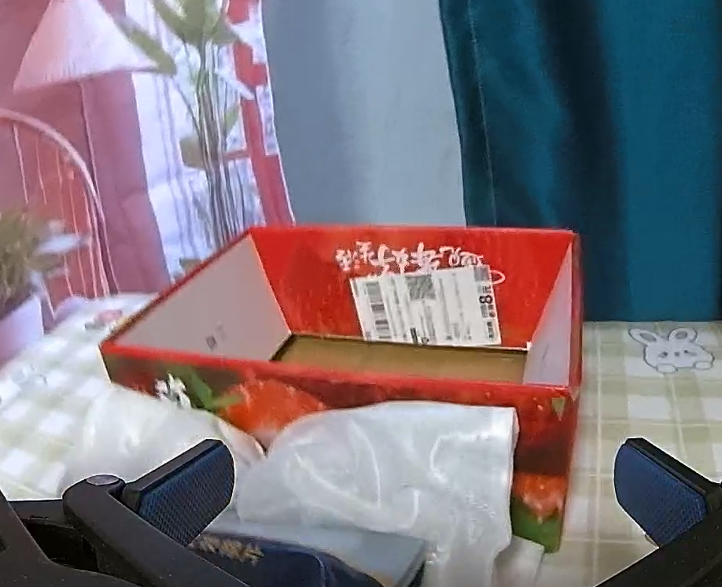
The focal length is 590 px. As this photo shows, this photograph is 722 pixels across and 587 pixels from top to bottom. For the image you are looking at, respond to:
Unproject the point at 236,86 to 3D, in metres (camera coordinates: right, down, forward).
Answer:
(-0.242, -0.390, 1.051)

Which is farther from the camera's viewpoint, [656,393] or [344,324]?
[344,324]

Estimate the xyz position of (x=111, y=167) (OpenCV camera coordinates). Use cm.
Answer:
(-37.0, -18.4, 79.9)

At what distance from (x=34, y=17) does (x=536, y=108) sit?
0.63m

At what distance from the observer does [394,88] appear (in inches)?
79.54

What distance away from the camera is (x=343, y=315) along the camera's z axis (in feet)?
1.82

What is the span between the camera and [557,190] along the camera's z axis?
0.56m

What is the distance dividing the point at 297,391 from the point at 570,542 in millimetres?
193

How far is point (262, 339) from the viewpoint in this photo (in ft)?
1.77

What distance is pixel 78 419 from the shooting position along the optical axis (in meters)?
0.51

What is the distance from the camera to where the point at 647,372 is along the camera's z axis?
0.47m

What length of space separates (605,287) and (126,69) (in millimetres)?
730

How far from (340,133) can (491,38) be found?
64.36 inches

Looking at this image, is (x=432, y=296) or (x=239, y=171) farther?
(x=239, y=171)

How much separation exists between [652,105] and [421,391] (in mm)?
363

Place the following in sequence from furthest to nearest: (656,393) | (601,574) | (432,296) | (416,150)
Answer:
(416,150) → (432,296) → (656,393) → (601,574)

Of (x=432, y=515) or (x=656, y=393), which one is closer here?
(x=432, y=515)

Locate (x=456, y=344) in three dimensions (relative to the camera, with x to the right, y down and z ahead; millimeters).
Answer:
(86, 46, 526)

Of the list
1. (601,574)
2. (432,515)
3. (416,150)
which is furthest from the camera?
(416,150)

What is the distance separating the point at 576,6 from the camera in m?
0.46

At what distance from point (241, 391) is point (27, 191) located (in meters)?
0.52

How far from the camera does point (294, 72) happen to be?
79.58 inches

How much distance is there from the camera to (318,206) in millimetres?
2233
